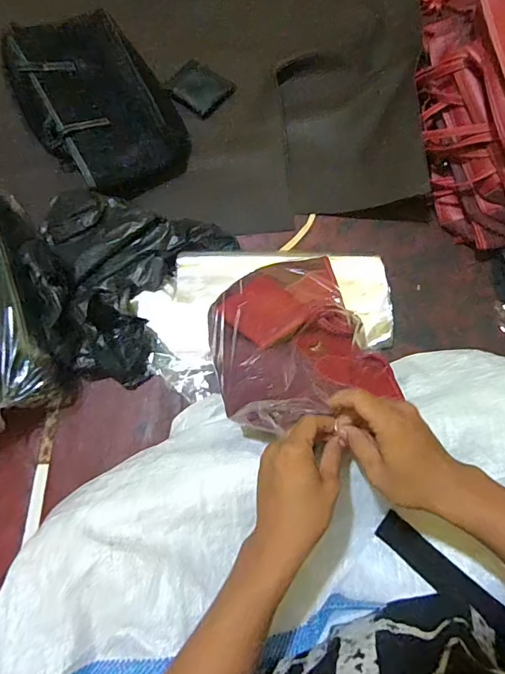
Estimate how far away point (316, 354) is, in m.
0.59
